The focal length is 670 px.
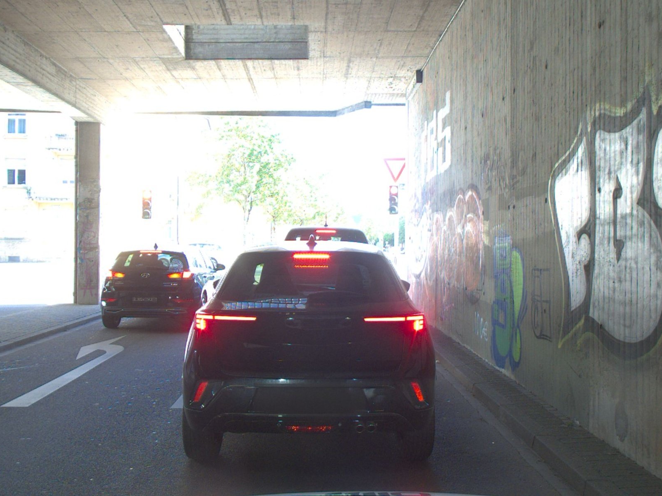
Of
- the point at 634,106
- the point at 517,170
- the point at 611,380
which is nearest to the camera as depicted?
the point at 634,106

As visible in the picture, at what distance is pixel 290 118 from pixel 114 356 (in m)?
10.0

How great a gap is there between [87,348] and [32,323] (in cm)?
275

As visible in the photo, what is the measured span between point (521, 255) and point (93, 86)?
1075 centimetres

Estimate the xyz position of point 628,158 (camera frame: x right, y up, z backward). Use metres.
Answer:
(2.12, 0.61, -4.72)

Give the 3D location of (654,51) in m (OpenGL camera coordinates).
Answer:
(2.14, 1.24, -4.38)

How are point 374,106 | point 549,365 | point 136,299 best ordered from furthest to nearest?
point 374,106, point 136,299, point 549,365

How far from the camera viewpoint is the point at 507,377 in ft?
24.5

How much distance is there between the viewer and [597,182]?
17.2 feet

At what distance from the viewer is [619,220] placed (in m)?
4.88

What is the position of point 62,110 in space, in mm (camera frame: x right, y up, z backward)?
(-5602, 2727, -14009)

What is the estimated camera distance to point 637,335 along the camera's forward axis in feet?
15.0

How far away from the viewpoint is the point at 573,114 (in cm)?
574

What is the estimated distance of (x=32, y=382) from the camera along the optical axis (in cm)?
729

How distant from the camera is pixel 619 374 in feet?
16.0

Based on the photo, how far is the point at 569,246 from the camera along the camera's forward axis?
230 inches

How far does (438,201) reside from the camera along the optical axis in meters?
11.9

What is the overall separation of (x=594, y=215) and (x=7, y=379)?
639 cm

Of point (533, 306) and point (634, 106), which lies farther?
point (533, 306)

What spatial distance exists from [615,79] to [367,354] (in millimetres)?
2762

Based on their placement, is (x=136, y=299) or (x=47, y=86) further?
(x=47, y=86)

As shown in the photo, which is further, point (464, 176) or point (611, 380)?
point (464, 176)

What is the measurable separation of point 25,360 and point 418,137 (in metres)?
8.94
